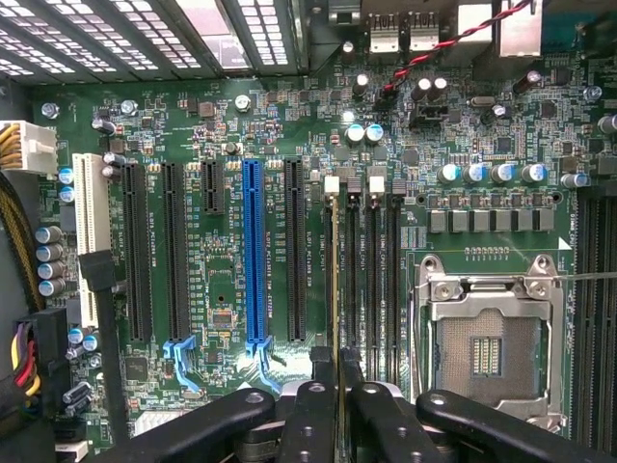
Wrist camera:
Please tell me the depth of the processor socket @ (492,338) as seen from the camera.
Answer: 7.4 inches
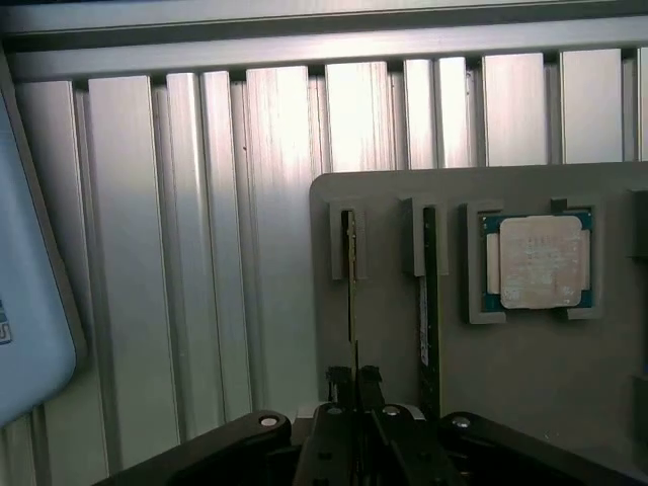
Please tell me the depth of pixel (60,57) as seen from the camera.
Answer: 7.8 inches
